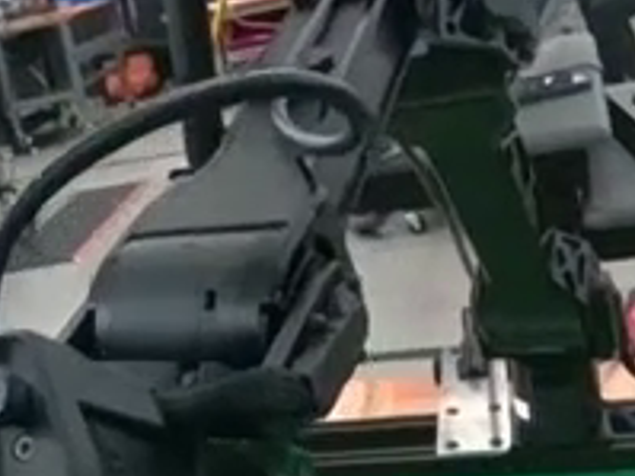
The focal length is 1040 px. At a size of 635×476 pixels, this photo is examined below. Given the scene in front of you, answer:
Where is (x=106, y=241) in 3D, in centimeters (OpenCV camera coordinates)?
(-95.0, 1.1, 460.0)

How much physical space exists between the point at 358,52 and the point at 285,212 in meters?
0.098

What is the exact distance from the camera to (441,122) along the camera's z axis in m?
0.534

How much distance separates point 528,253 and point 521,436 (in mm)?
170

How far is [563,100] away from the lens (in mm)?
1238

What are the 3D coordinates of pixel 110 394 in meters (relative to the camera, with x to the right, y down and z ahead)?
(-0.050, 0.037, 0.242)

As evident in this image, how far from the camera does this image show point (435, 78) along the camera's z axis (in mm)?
498

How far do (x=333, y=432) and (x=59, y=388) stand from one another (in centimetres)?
61.2

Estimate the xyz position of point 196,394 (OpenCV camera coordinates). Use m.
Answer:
(-0.031, 0.039, 0.259)

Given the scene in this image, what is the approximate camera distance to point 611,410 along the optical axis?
0.777m

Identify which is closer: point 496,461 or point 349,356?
point 349,356

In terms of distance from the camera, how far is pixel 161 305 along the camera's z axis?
290mm

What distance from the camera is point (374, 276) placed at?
3686 mm

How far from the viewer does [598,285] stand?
2.332 ft

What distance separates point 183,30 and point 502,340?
63.3 centimetres

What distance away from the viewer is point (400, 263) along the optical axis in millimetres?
3787

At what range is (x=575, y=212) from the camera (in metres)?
1.084

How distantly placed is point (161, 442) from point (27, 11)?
18.747 feet

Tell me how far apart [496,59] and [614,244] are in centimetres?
64.3
